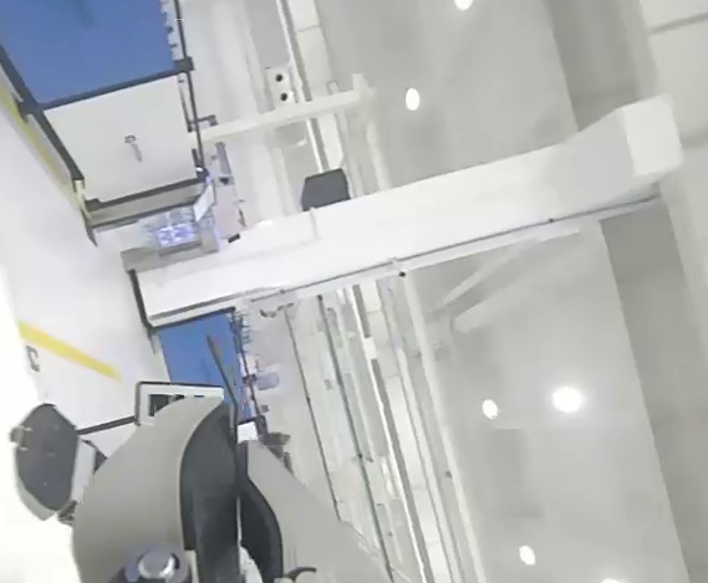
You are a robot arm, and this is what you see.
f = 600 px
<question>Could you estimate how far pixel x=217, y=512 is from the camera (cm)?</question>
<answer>The estimated depth of pixel x=217, y=512 from the camera is 10.5 centimetres.</answer>
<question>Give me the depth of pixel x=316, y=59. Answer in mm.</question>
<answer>From where the picture was taken, pixel x=316, y=59 is about 4878 millimetres away.</answer>
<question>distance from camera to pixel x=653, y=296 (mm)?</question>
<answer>Pixel x=653, y=296 appears at a camera distance of 3045 millimetres.</answer>
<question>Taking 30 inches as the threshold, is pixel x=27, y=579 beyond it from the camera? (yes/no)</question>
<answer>no</answer>
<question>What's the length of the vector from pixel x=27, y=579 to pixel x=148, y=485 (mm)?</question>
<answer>The distance from pixel x=27, y=579 to pixel x=148, y=485 is 567 millimetres.</answer>
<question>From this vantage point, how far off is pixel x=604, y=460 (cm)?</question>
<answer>The camera is separated from pixel x=604, y=460 by 337.8 centimetres.</answer>
